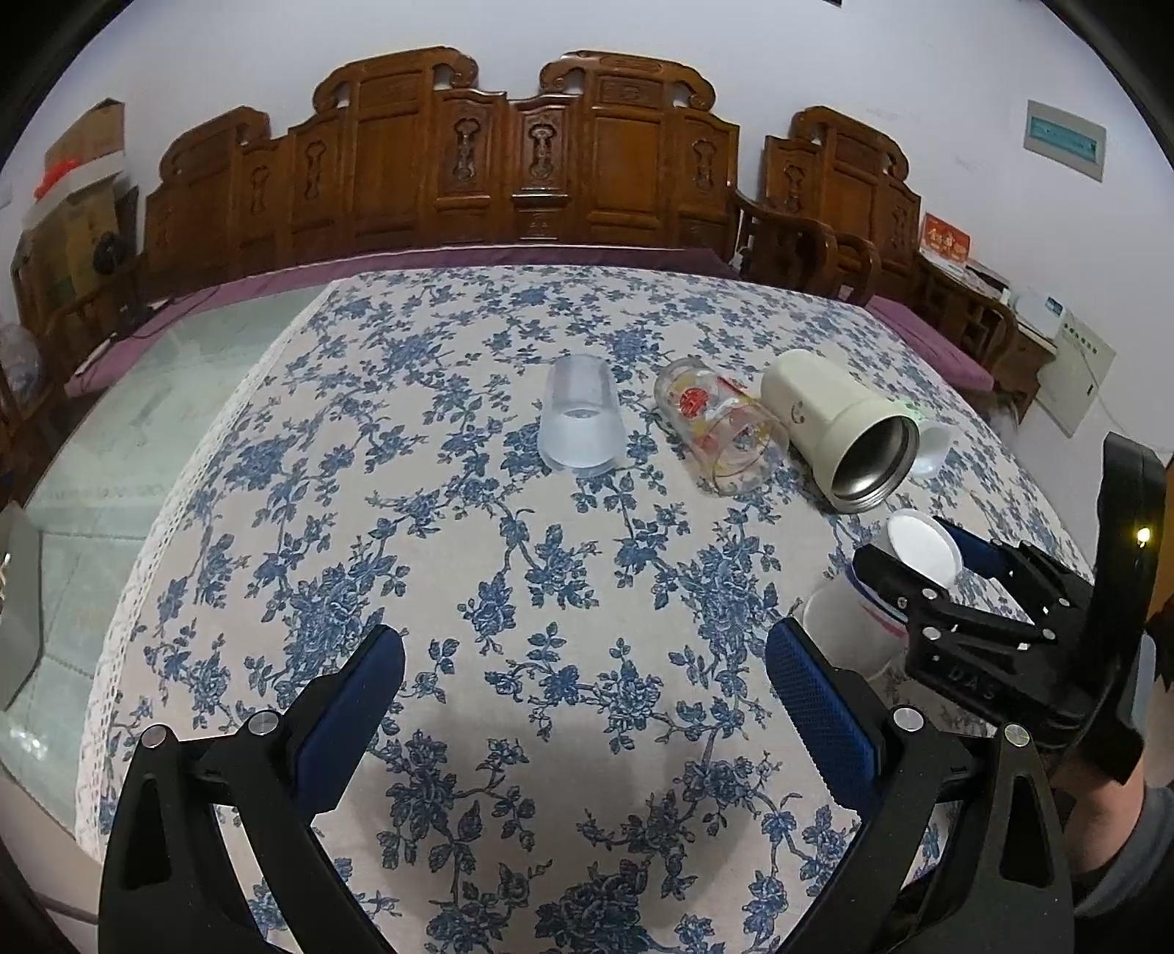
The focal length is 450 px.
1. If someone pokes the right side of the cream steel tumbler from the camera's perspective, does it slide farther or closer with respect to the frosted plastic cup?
closer
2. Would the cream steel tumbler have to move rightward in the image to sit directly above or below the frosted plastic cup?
no
